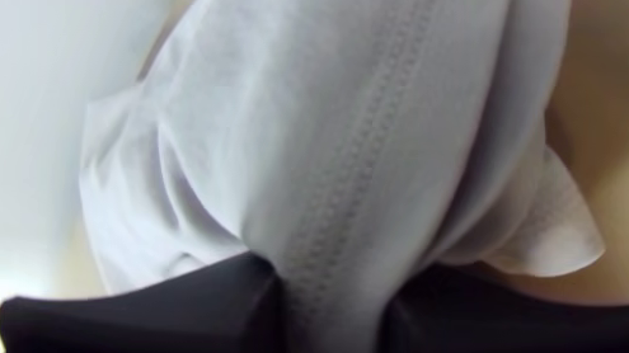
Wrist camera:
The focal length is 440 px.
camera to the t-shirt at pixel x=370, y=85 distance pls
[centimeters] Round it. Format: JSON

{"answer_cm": 8}

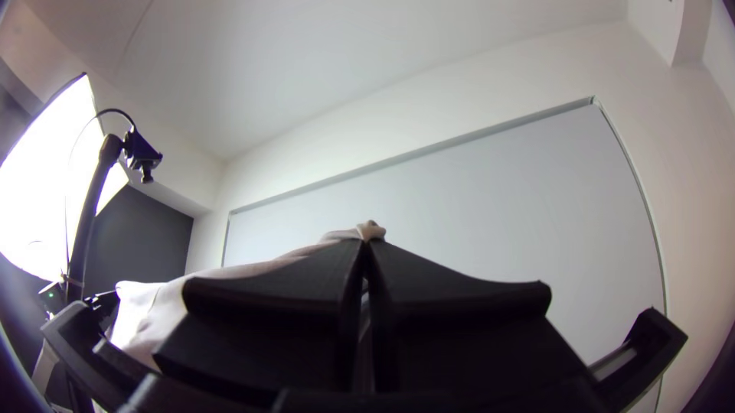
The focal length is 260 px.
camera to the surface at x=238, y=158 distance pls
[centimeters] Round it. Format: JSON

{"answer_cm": 156}

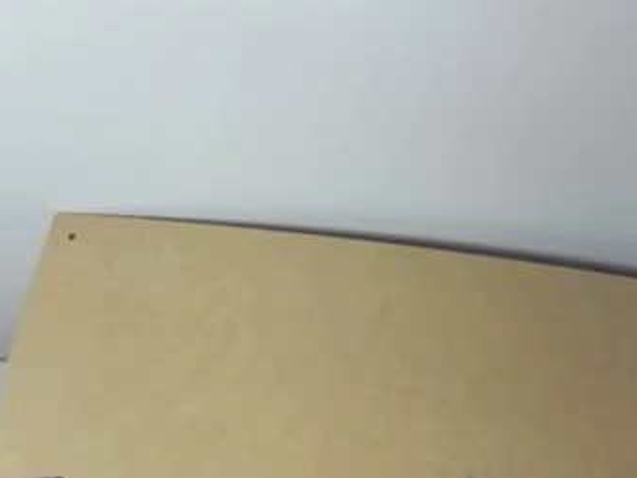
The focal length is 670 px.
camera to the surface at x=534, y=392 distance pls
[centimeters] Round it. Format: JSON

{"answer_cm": 53}

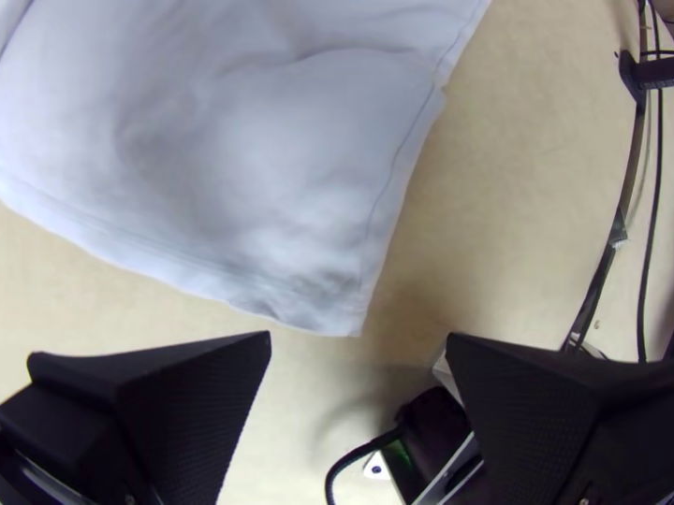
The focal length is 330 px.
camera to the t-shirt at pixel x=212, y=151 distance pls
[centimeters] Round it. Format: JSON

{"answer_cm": 14}

